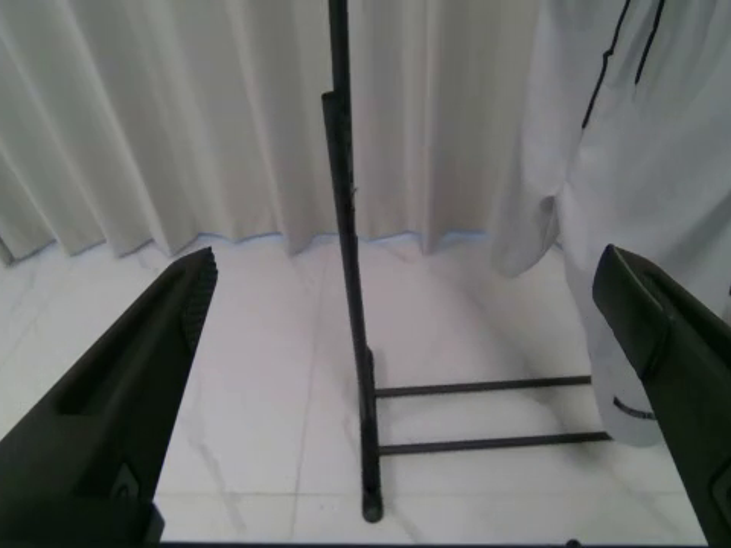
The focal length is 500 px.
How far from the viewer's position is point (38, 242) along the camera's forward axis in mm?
1543

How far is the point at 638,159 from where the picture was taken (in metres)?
0.561

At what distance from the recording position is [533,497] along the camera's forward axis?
96.7 cm

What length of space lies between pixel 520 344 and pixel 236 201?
89.6cm

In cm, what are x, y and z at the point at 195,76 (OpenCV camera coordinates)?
(-41.6, -48.4, 120.9)

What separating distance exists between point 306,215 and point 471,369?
2.196 ft

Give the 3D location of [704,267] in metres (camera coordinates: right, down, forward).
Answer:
(0.372, -0.008, 0.539)

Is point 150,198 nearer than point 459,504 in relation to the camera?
No

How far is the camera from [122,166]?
1.364 meters

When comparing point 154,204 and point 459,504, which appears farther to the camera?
point 154,204

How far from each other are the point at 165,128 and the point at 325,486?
3.275 ft

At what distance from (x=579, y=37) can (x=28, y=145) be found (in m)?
1.348

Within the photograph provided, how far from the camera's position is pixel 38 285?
147.2cm

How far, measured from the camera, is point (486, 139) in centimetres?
136.3

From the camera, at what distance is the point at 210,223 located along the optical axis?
61.45 inches

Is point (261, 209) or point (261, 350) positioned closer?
point (261, 350)

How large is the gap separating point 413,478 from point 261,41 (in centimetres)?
102.1

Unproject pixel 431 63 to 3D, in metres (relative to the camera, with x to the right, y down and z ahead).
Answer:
(0.157, -0.498, 1.166)

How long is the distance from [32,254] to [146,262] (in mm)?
395

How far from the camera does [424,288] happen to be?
1.408 meters

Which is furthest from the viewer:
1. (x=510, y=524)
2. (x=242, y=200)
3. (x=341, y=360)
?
(x=242, y=200)

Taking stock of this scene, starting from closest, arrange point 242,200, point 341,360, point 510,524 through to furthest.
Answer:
point 510,524 → point 341,360 → point 242,200

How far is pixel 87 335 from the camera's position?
1.316 meters
